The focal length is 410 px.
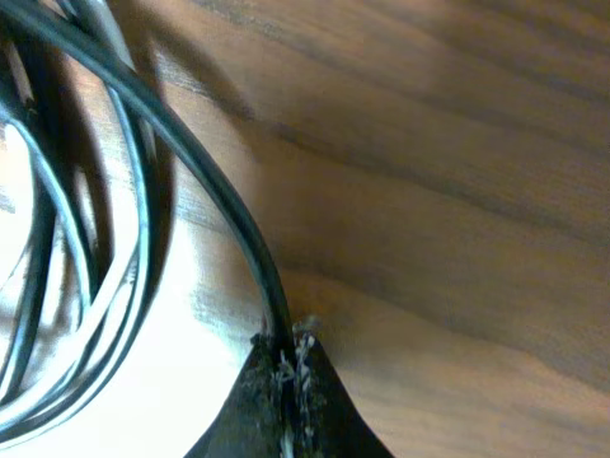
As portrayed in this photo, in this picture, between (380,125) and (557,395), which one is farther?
(557,395)

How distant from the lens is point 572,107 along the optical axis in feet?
0.296

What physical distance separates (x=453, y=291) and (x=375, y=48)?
5.8 cm

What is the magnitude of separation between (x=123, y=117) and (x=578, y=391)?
0.130 metres

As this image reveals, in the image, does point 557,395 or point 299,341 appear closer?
point 299,341

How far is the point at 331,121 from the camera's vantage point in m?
0.086

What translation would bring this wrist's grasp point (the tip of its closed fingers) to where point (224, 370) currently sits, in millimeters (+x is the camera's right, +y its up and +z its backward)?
(-14, -1, -6)

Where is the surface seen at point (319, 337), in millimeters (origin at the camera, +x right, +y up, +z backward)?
(3, -26, -101)

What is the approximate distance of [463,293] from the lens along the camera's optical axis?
0.329 ft

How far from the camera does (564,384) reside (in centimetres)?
11.1

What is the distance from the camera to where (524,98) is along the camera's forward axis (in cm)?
8.9

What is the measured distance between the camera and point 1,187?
0.276ft

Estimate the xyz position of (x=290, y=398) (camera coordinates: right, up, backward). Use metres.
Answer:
(-0.003, -0.029, -0.070)

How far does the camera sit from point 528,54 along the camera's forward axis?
0.282 feet

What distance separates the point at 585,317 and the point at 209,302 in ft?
0.302

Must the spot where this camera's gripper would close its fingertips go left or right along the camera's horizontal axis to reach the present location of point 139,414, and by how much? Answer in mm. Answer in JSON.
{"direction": "left", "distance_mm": 36}

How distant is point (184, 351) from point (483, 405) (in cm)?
7.8

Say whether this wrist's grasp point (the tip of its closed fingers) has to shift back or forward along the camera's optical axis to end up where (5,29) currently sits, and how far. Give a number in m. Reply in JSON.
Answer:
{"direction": "back", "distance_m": 0.018}

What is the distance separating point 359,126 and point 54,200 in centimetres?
6.6

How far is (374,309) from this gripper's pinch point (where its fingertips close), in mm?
28

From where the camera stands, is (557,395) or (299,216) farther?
(557,395)

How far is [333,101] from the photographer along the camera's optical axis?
0.279 ft

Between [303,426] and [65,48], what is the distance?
7.9 cm

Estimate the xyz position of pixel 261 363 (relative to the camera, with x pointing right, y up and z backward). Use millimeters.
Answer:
(-9, -26, -81)

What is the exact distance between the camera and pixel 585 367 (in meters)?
0.110
